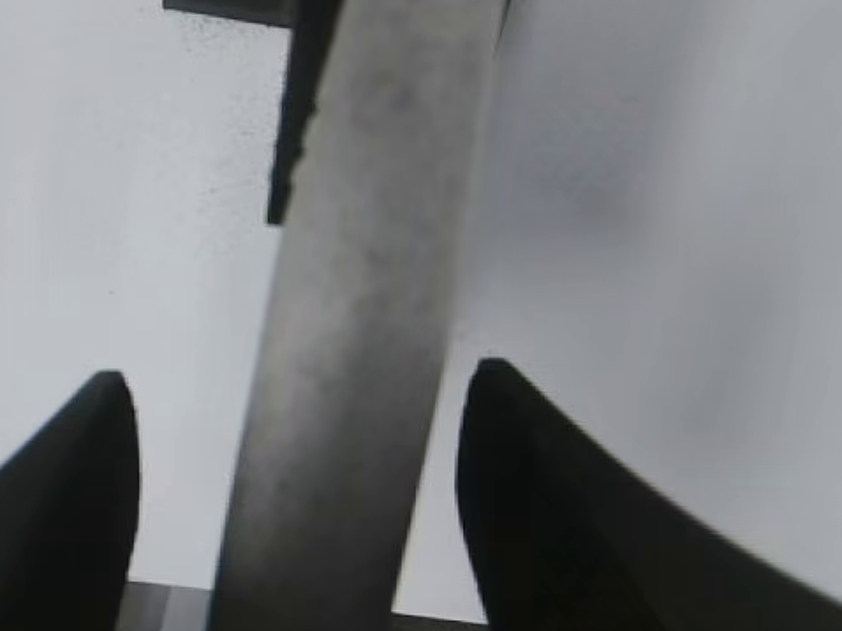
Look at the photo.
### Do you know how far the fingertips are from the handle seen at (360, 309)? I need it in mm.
The handle seen at (360, 309) is located 52 millimetres from the end effector's fingertips.

